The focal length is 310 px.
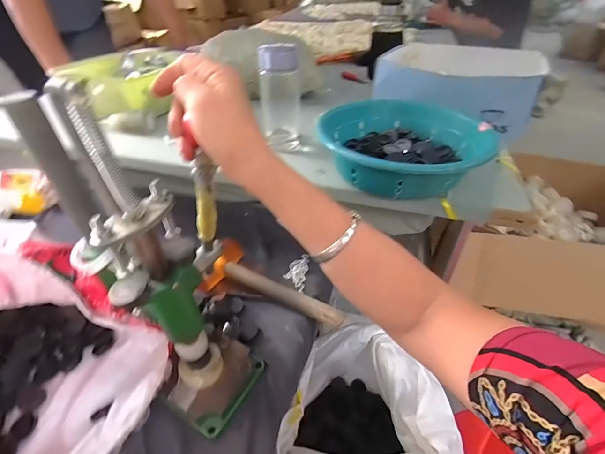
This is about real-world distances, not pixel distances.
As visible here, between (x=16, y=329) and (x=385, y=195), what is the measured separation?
59.5 cm

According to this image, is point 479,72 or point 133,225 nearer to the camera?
point 133,225

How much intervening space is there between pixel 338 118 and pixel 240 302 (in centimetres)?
36.7

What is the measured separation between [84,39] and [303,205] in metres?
1.445

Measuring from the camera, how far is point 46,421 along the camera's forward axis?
41.5 centimetres

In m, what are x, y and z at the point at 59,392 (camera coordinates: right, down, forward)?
(-0.346, 0.235, 0.440)

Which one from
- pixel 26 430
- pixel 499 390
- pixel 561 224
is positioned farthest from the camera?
pixel 561 224

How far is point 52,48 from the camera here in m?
0.872

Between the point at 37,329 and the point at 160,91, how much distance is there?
1.517 feet

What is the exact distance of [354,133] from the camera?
1.938ft

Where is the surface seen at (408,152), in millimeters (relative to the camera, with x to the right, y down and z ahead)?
(174, -122, 506)

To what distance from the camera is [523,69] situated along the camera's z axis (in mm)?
672

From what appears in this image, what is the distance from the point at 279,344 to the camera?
1.629ft

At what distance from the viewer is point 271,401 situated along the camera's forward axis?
1.437 ft

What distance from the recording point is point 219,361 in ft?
1.420

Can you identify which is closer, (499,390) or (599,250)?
(499,390)

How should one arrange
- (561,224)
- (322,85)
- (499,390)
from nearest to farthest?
(499,390) < (322,85) < (561,224)

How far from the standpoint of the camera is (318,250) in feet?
0.974

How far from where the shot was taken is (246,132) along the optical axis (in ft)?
0.817

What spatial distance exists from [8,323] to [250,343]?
1.199 feet

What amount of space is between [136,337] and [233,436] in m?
0.202

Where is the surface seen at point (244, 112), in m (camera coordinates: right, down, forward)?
(-0.047, -0.093, 0.252)

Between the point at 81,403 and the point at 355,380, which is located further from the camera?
the point at 355,380
